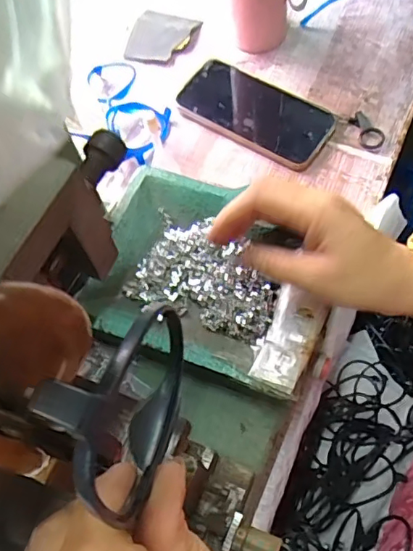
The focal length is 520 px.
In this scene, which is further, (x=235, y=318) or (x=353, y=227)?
(x=235, y=318)

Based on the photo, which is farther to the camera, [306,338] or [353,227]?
[306,338]

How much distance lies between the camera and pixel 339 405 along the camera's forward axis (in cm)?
57.7

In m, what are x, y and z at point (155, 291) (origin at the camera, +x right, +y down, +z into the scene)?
(-0.038, 0.014, 0.402)

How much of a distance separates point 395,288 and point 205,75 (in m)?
0.36

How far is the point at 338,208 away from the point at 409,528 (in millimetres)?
266

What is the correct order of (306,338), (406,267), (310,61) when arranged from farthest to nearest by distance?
(310,61) → (306,338) → (406,267)

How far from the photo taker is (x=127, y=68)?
0.59 metres

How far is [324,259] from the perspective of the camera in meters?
0.32

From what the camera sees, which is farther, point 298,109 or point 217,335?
point 298,109

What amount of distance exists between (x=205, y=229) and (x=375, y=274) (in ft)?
0.51

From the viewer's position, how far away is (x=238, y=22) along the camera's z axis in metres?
0.59

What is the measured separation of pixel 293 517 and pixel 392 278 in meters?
0.33

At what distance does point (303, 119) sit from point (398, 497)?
38.3 cm

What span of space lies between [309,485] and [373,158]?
35.0cm

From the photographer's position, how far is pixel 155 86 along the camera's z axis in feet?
1.92

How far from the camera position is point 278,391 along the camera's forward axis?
0.34 meters

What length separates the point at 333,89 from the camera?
0.56m

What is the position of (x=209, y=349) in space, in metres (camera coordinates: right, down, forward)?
(0.002, 0.054, 0.367)

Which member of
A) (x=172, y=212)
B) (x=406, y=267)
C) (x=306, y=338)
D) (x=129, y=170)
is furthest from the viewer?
(x=129, y=170)

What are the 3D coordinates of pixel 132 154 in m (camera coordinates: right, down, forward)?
(-0.072, -0.117, 0.541)

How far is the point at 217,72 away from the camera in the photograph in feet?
1.90

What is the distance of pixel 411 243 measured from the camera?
343 mm
